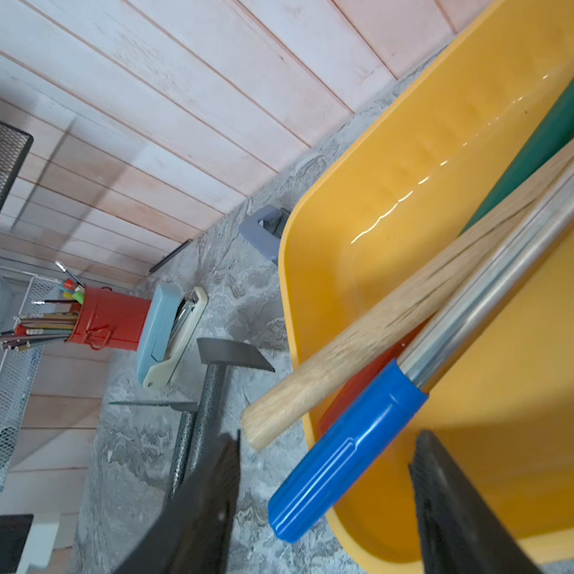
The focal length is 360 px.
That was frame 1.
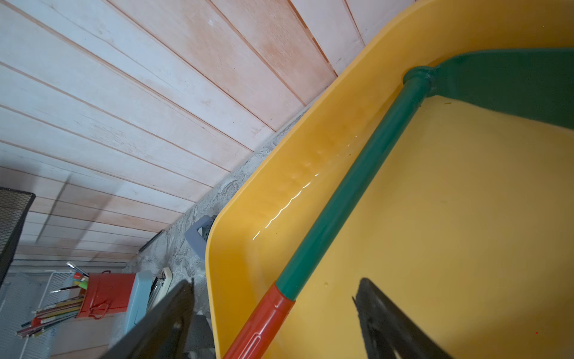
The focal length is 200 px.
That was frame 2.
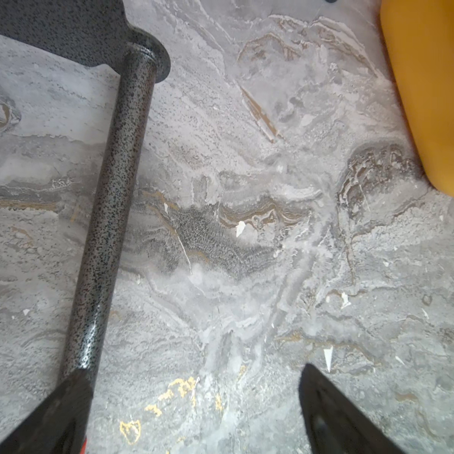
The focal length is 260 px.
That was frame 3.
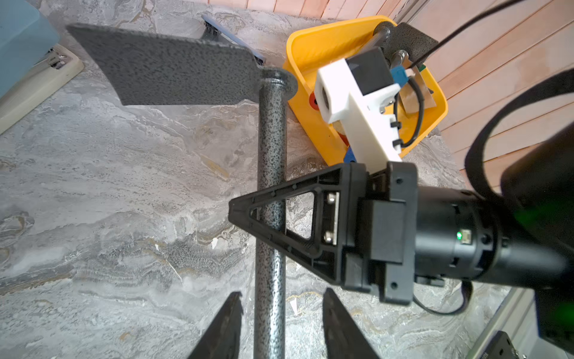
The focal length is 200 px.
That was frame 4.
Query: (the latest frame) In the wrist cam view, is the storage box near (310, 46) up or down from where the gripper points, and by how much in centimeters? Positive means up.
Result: 12.7
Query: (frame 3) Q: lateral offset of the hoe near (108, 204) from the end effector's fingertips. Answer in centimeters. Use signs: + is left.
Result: 5.1
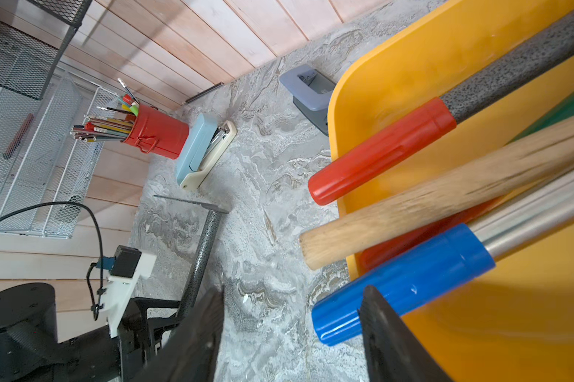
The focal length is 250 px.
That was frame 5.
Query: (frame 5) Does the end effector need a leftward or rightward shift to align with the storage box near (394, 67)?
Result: right
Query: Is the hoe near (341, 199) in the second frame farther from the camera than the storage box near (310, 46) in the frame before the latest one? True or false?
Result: false
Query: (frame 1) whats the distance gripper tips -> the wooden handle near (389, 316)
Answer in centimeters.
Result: 11.0
